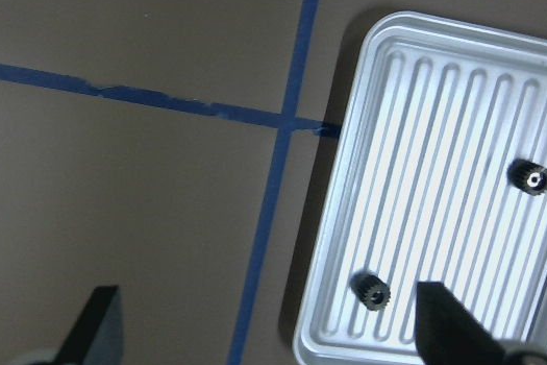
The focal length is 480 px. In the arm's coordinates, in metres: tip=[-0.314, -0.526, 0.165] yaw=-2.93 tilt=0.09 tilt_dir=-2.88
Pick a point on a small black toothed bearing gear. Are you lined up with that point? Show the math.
Small black toothed bearing gear: at (529, 176)
Going straight down, the gripper lands at: (225, 179)
Gap right in the picture ≈ 0.212 m
Gap up in the picture ≈ -0.006 m
Picture right, in the arm's axes = (cos(yaw), sin(yaw)) = (cos(-2.93), sin(-2.93)) = (-0.978, -0.210)
Picture up, in the arm's axes = (-sin(yaw), cos(yaw)) = (0.210, -0.978)
Move = gap right · picture right + gap up · picture up = 0.212 · (-0.978, -0.210) + (-0.006) · (0.210, -0.978) = (-0.209, -0.039) m
New position = tip + move = (-0.314, -0.526) + (-0.209, -0.039) = (-0.523, -0.565) m
Length of the move = √((-0.209)² + (-0.039)²) = 0.213 m
Lined up (within 0.02 m)? 0.213 ≥ 0.02, so no
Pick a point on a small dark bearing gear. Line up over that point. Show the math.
Small dark bearing gear: at (374, 294)
Going straight down, the gripper lands at: (225, 179)
Gap right in the picture ≈ 0.105 m
Gap up in the picture ≈ -0.088 m
Picture right, in the arm's axes = (cos(yaw), sin(yaw)) = (cos(-2.93), sin(-2.93)) = (-0.978, -0.210)
Picture up, in the arm's axes = (-sin(yaw), cos(yaw)) = (0.210, -0.978)
Move = gap right · picture right + gap up · picture up = 0.105 · (-0.978, -0.210) + (-0.088) · (0.210, -0.978) = (-0.121, 0.064) m
New position = tip + move = (-0.314, -0.526) + (-0.121, 0.064) = (-0.435, -0.462) m
Length of the move = √((-0.121)² + 0.064²) = 0.137 m
Already lined up (within 0.02 m)? 0.137 ≥ 0.02, so no
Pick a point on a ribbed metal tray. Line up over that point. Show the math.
Ribbed metal tray: at (454, 99)
Going straight down, the gripper lands at: (225, 179)
Gap right in the picture ≈ 0.159 m
Gap up in the picture ≈ 0.050 m
Picture right, in the arm's axes = (cos(yaw), sin(yaw)) = (cos(-2.93), sin(-2.93)) = (-0.978, -0.210)
Picture up, in the arm's axes = (-sin(yaw), cos(yaw)) = (0.210, -0.978)
Move = gap right · picture right + gap up · picture up = 0.159 · (-0.978, -0.210) + 0.050 · (0.210, -0.978) = (-0.145, -0.082) m
New position = tip + move = (-0.314, -0.526) + (-0.145, -0.082) = (-0.459, -0.608) m
Length of the move = √((-0.145)² + (-0.082)²) = 0.167 m
Already lined up (within 0.02 m)? 0.167 ≥ 0.02, so no
